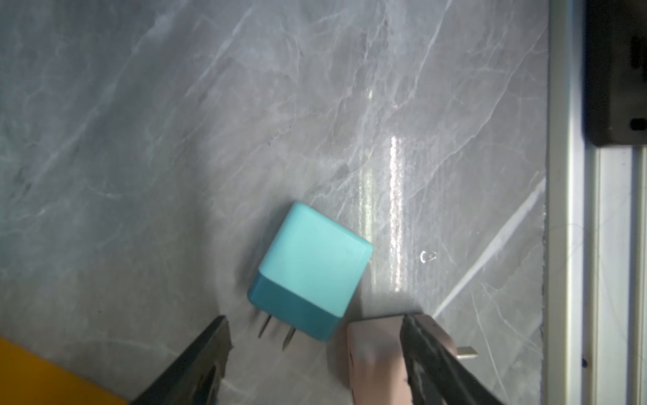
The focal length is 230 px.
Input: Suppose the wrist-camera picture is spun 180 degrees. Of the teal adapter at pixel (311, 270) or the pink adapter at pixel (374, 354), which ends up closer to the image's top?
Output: The pink adapter
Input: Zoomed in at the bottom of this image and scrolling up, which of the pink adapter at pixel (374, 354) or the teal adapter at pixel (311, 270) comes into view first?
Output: The pink adapter
